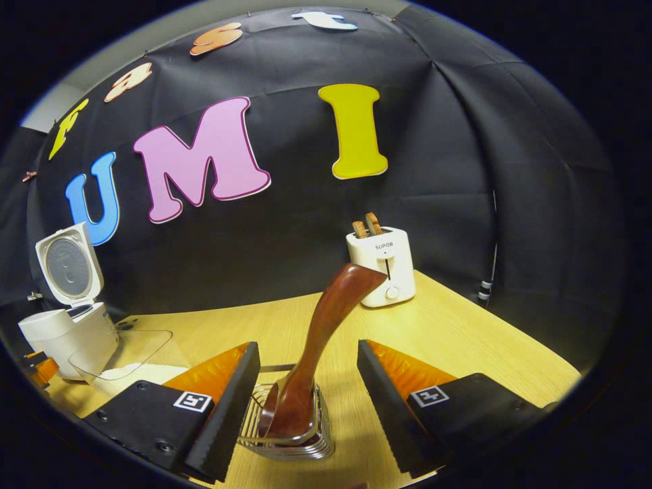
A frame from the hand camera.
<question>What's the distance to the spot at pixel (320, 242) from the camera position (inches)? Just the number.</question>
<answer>22.5</answer>
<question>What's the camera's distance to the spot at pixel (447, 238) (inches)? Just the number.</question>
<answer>21.8</answer>
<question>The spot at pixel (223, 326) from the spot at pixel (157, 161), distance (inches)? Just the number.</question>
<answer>20.9</answer>
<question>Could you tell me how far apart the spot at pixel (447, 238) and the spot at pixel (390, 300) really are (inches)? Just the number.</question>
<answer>11.6</answer>
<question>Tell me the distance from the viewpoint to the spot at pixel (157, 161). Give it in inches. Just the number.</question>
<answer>16.1</answer>
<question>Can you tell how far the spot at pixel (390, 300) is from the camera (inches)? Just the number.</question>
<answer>16.5</answer>
